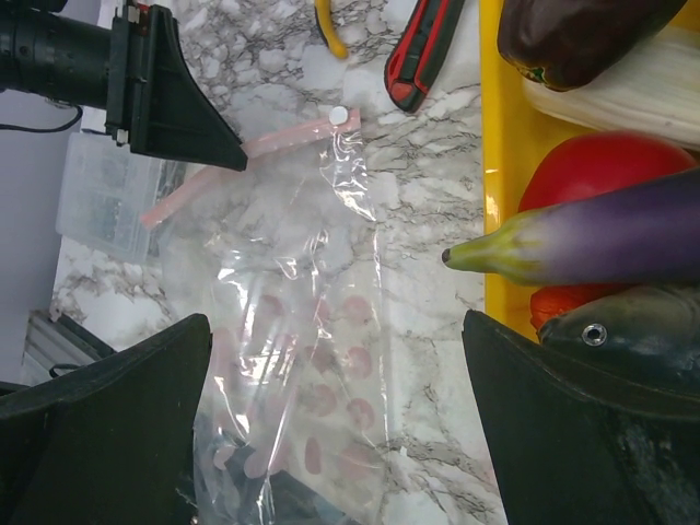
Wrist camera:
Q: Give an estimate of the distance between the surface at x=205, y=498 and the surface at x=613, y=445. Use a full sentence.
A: Taking depth into account, the surface at x=205, y=498 and the surface at x=613, y=445 are 18.8in apart.
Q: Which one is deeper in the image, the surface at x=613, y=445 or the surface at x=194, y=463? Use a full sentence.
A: Measured from the camera, the farther of the surface at x=194, y=463 and the surface at x=613, y=445 is the surface at x=194, y=463.
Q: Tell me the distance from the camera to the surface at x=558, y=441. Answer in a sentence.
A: The distance between the camera and the surface at x=558, y=441 comes out to 3.1in.
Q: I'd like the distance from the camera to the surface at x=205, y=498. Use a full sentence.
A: The image puts the surface at x=205, y=498 at a depth of 17.4in.
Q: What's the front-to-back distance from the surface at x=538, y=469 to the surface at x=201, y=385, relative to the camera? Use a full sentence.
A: Compared with the surface at x=538, y=469, the surface at x=201, y=385 is farther from the lens by 2.0in.
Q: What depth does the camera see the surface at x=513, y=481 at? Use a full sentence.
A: Along the camera's viewing axis, the surface at x=513, y=481 is 4.0in out.
